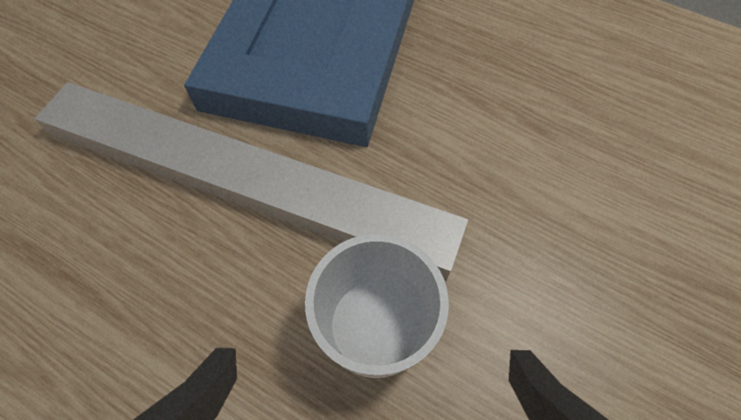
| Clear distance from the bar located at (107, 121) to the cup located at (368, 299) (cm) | 1 centimetre |
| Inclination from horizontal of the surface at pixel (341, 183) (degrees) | 0 deg |
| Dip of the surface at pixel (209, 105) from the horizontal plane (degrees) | 90 deg |
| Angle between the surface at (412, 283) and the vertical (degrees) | 7 deg |
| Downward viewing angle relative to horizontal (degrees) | 63 deg |
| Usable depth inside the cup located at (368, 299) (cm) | 4 centimetres |
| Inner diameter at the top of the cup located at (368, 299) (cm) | 5 centimetres |
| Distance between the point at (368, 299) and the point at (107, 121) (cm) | 18 centimetres |
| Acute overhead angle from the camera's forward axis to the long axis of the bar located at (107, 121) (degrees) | 68 deg |
